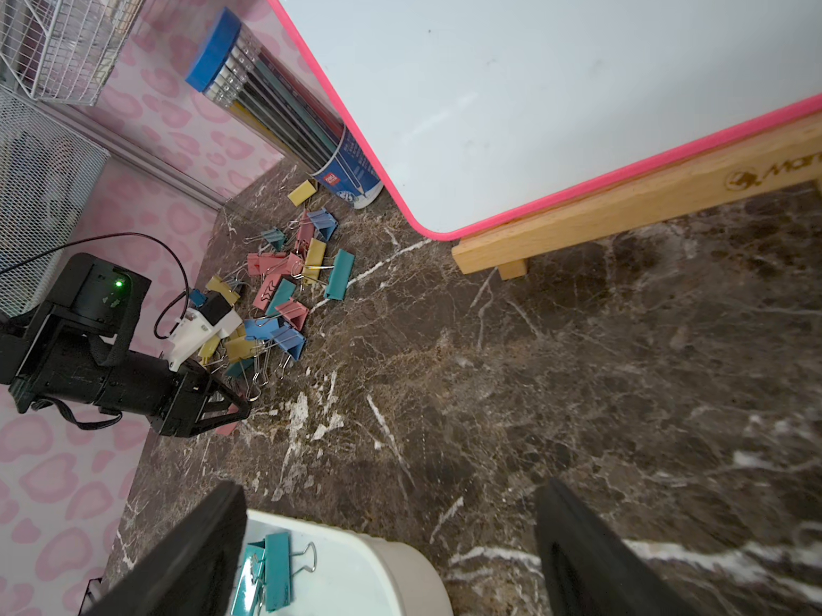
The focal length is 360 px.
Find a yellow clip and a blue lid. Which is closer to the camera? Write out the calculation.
Yellow clip: pixel (315, 258), depth ≈ 44.4 cm
Blue lid: pixel (215, 50), depth ≈ 28.5 cm
Depths: 28.5 < 44.4
Closer: blue lid
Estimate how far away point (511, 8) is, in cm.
15.5
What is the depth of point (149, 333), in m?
0.744
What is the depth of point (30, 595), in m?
0.567
